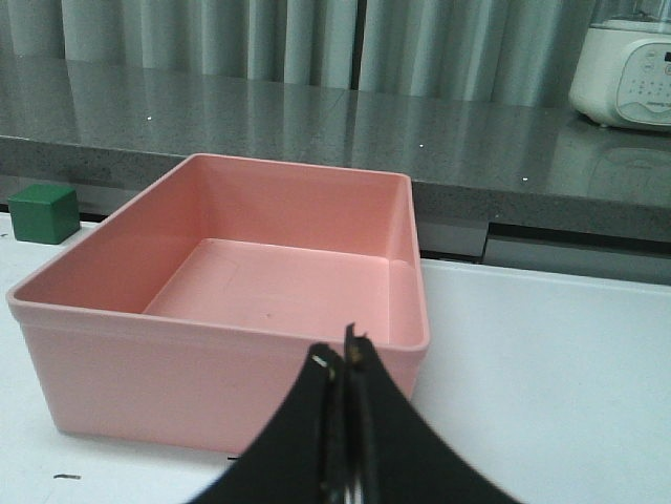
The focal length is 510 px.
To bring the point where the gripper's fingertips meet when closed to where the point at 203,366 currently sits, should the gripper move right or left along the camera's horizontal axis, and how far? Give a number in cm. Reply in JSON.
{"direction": "left", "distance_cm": 7.6}

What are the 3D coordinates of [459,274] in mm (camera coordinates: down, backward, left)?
(39, -578, -142)

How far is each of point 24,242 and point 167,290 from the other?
0.199 meters

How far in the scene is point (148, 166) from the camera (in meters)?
0.587

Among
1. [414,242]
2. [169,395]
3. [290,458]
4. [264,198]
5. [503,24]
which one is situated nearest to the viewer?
[290,458]

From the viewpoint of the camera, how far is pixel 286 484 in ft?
0.210

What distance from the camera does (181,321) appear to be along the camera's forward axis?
0.282 m

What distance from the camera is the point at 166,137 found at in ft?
2.114

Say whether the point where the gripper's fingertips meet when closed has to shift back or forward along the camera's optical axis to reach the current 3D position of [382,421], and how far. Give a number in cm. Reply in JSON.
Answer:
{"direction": "back", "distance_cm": 3.7}

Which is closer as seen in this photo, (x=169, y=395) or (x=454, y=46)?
(x=169, y=395)

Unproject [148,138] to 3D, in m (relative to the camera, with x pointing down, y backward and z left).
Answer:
(-0.124, -0.635, 0.225)

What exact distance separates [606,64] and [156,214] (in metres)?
0.801

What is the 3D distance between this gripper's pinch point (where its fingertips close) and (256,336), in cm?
17.1

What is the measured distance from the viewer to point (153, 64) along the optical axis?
46.06 inches

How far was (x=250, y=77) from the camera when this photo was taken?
1.162 meters

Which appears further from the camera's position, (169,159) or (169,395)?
(169,159)

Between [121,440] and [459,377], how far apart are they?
253 mm

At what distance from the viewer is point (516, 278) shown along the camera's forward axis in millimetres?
578

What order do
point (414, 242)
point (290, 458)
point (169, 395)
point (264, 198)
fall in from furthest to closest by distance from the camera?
point (264, 198)
point (414, 242)
point (169, 395)
point (290, 458)

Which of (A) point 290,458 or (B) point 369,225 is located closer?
(A) point 290,458

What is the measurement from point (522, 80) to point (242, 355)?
1.052 metres

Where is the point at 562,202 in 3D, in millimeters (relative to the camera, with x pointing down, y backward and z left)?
(-41, -561, -249)

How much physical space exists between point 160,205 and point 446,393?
301 millimetres

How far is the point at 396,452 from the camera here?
0.071 m

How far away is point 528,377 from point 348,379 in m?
0.378

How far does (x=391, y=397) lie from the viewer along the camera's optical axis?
8.7 cm

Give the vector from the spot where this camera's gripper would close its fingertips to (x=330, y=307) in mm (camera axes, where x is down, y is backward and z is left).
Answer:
(32, -373, 4)
